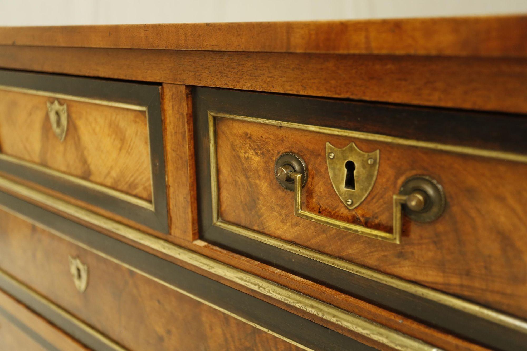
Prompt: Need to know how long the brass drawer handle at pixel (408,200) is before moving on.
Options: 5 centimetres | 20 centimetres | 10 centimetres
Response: 10 centimetres

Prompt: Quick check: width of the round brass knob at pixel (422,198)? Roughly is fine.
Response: 3 centimetres

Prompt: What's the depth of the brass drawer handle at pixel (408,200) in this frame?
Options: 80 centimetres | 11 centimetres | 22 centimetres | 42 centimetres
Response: 42 centimetres

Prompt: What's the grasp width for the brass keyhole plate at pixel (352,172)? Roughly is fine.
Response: 4 centimetres

